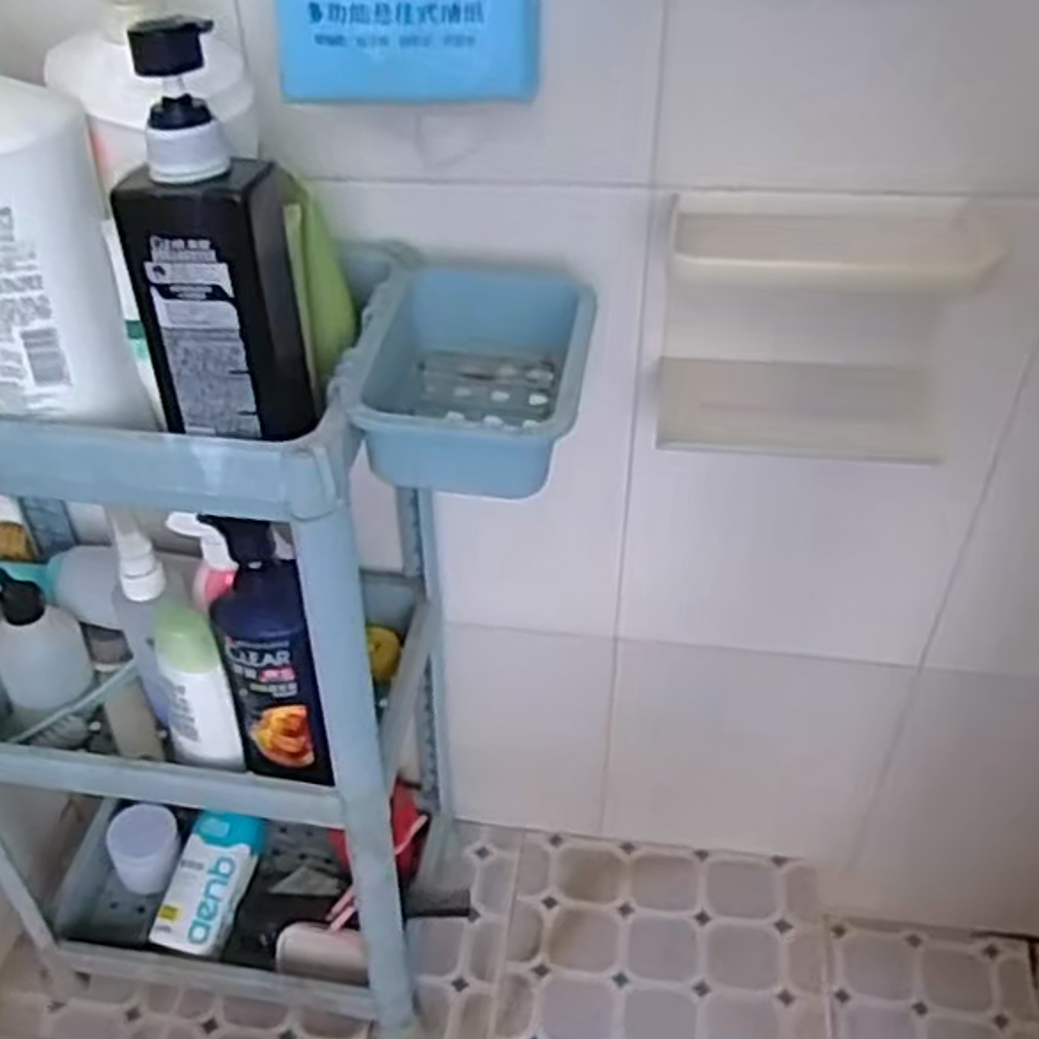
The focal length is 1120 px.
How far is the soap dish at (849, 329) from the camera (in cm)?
68.3
